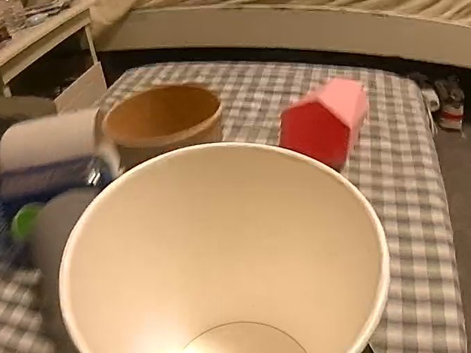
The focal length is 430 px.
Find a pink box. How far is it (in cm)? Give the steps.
Location: (320, 126)
Edges: (293, 102), (359, 130)
Size in the image = sqrt((359 - 293)^2 + (130 - 102)^2) = 72 px
True size ≈ 5.9 cm
Distance from the camera = focal length * true size / size in the image = 430 * 5.9 / 72 = 35.2 cm
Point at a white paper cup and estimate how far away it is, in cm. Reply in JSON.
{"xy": [242, 328], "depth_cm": 14.0}
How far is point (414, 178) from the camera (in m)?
0.349
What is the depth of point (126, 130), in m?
0.312
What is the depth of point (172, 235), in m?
0.112
